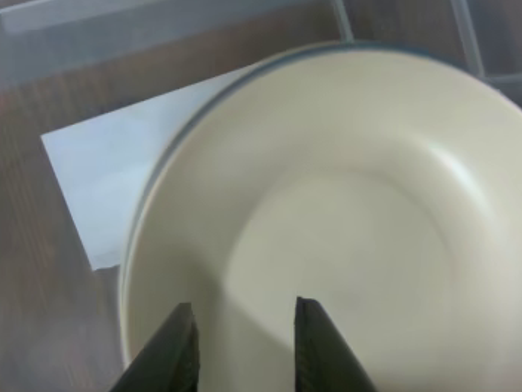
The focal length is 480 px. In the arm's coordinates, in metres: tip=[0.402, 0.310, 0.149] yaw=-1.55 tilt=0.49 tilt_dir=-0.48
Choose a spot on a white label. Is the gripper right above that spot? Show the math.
White label: at (98, 162)
Where the gripper would land: (171, 239)
Offset right in the image ≈ -0.030 m
Offset up in the image ≈ 0.030 m
Image right, in the arm's axes = (cos(yaw), sin(yaw)) = (cos(-1.55), sin(-1.55)) = (0.021, -1.000)
Image up, in the arm's axes = (-sin(yaw), cos(yaw)) = (1.000, 0.021)
Move = offset right × image right + offset up × image up = -0.030 × (0.021, -1.000) + 0.030 × (1.000, 0.021) = (0.029, 0.031) m
New position = tip + move = (0.402, 0.310) + (0.029, 0.031) = (0.431, 0.341) m
Length of the move = √(0.029² + 0.031²) = 0.042 m
Lined up (within 0.02 m)? 0.042 ≥ 0.02, so no
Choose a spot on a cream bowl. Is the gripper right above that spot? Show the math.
Cream bowl: at (387, 244)
Where the gripper would land: (171, 239)
Offset right in the image ≈ 0.111 m
Offset up in the image ≈ -0.011 m
Image right, in the arm's axes = (cos(yaw), sin(yaw)) = (cos(-1.55), sin(-1.55)) = (0.021, -1.000)
Image up, in the arm's axes = (-sin(yaw), cos(yaw)) = (1.000, 0.021)
Move = offset right × image right + offset up × image up = 0.111 × (0.021, -1.000) + (-0.011) × (1.000, 0.021) = (-0.009, -0.111) m
New position = tip + move = (0.402, 0.310) + (-0.009, -0.111) = (0.393, 0.199) m
Length of the move = √((-0.009)² + (-0.111)²) = 0.111 m
Lined up (within 0.02 m)? 0.111 ≥ 0.02, so no
